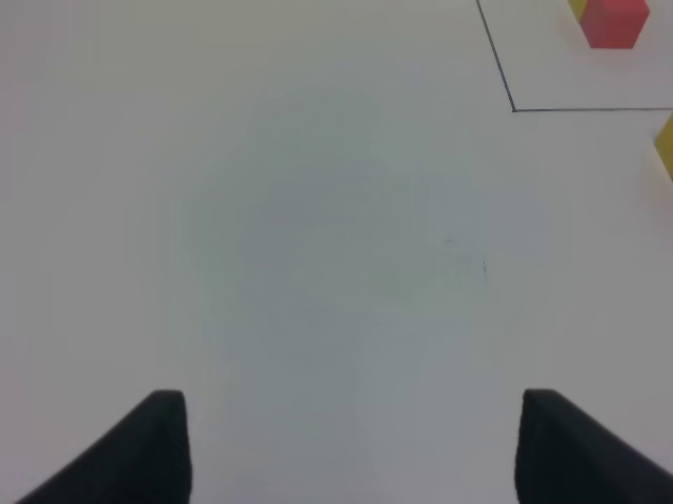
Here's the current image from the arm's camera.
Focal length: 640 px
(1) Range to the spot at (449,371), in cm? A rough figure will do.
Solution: 38 centimetres
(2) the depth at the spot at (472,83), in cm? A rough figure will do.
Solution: 53 centimetres
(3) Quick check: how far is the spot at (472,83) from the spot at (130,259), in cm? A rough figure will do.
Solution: 31 centimetres
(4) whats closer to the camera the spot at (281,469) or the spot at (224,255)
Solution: the spot at (281,469)
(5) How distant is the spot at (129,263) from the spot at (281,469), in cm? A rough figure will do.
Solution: 17 centimetres
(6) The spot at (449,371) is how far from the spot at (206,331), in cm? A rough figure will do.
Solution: 15 centimetres
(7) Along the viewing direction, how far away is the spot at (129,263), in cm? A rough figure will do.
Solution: 41 centimetres
